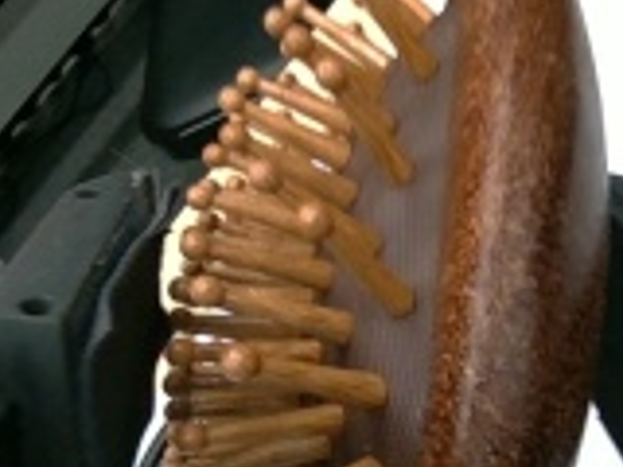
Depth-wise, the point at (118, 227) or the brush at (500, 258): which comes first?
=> The brush at (500, 258).
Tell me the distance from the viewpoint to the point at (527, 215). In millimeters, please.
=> 65 mm.
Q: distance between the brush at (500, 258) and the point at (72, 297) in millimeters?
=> 41 mm.
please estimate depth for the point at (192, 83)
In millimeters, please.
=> 963 mm.
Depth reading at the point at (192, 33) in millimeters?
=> 1023 mm.
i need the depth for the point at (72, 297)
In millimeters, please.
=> 80 mm.
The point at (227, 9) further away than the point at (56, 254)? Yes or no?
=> Yes.
